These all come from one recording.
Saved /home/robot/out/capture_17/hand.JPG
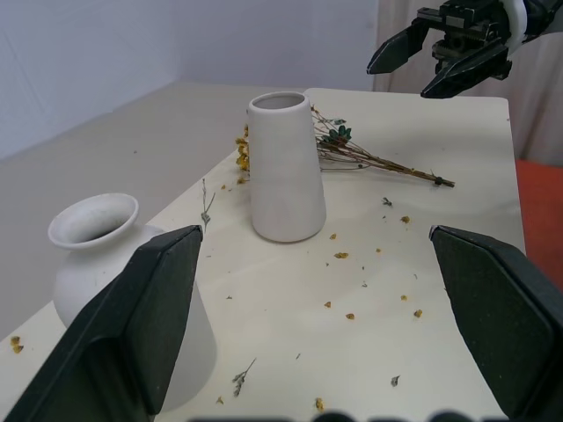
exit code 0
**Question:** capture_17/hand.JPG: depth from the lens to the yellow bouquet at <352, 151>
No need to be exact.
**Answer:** 46 cm

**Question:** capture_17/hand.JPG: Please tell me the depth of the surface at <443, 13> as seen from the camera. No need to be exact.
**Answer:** 30 cm

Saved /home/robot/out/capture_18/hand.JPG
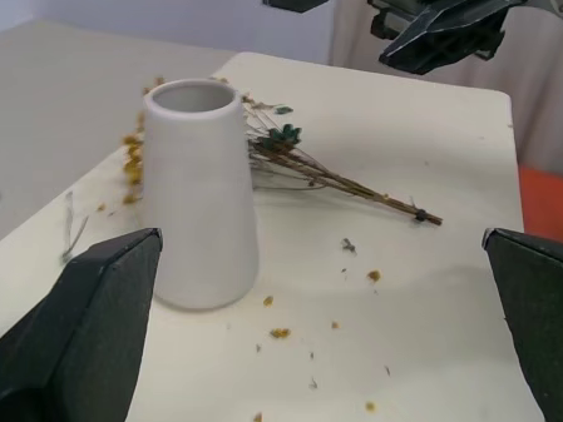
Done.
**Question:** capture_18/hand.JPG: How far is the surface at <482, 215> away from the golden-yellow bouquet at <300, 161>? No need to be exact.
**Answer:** 17 cm

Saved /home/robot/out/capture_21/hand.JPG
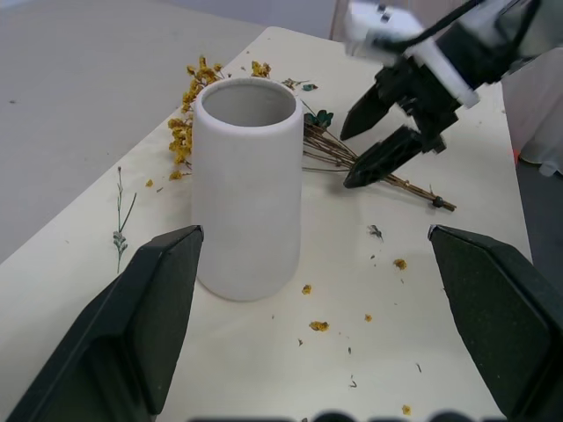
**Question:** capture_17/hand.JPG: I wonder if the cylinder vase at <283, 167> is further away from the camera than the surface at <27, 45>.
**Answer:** No

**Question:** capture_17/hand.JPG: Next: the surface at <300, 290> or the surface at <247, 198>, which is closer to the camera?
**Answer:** The surface at <300, 290>

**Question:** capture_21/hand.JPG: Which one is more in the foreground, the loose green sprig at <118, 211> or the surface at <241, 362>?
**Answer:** The surface at <241, 362>

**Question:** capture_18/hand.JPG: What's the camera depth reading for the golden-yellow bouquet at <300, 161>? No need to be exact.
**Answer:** 45 cm

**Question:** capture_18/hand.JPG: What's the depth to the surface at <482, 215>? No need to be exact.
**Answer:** 43 cm

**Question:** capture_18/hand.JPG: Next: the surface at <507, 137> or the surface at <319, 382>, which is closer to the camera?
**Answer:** The surface at <319, 382>

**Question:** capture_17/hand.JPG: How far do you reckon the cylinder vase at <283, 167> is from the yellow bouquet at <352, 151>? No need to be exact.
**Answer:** 18 cm

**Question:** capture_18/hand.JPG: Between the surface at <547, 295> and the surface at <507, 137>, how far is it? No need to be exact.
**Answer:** 54 cm

